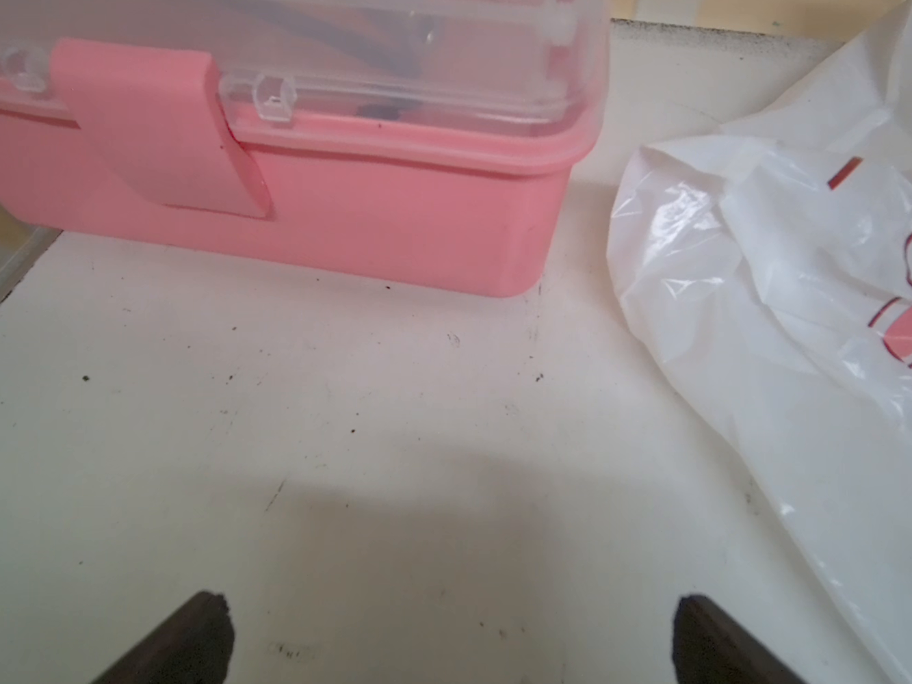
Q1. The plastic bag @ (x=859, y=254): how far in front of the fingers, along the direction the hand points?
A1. 10.1 centimeters

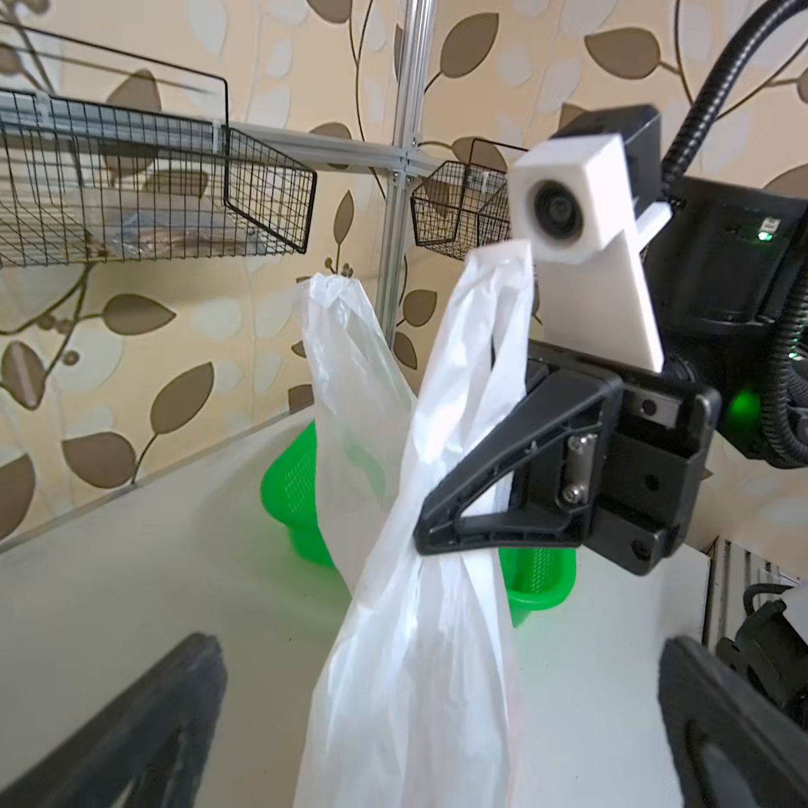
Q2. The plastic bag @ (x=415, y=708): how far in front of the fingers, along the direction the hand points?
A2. 2.9 centimeters

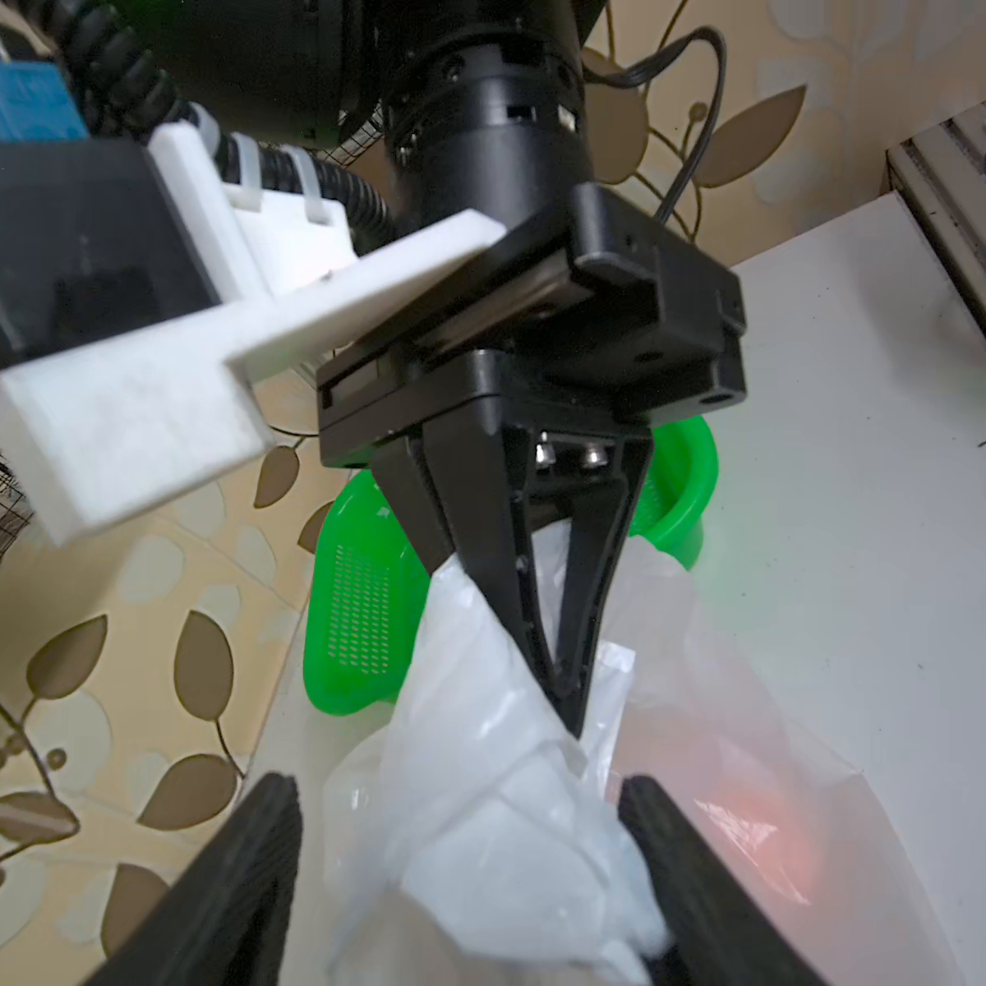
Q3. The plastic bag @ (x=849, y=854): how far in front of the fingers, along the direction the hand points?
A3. 10.8 centimeters

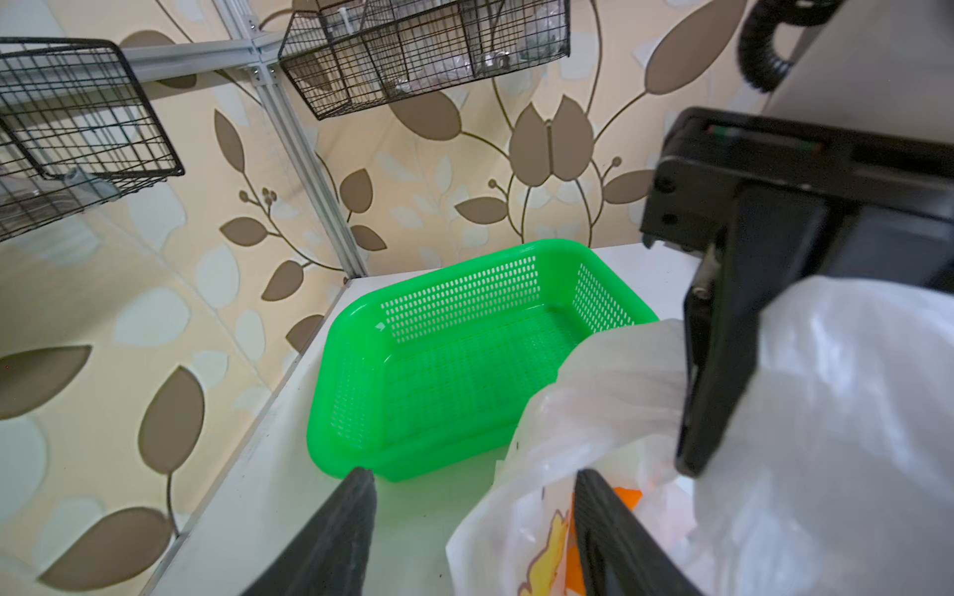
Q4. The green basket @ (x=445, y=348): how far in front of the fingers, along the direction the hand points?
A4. 36.0 centimeters

